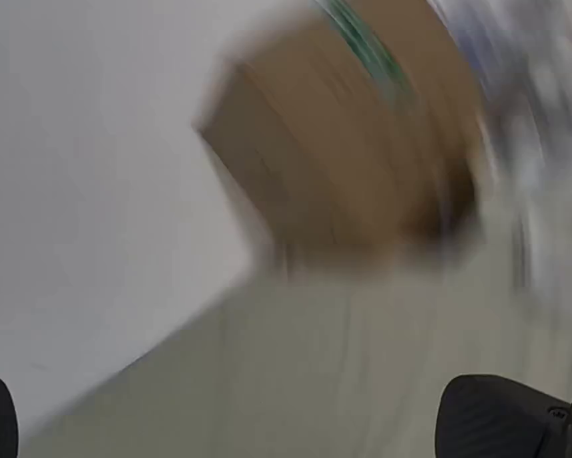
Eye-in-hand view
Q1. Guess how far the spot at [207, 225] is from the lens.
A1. About 1253 millimetres

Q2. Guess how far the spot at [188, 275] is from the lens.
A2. About 1232 millimetres

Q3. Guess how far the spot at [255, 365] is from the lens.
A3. About 741 millimetres

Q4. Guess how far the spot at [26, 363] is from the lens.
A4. About 1031 millimetres

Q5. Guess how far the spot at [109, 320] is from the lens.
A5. About 1139 millimetres

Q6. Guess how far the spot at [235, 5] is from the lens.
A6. About 1253 millimetres

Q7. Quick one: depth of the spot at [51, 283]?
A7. About 1069 millimetres

